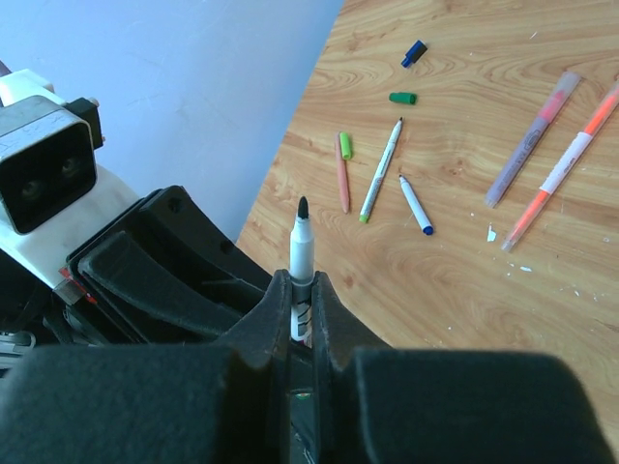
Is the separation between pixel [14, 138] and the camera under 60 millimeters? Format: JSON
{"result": false}
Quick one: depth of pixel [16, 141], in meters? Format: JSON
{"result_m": 0.133}
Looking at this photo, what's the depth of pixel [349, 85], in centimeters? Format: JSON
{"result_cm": 57.5}
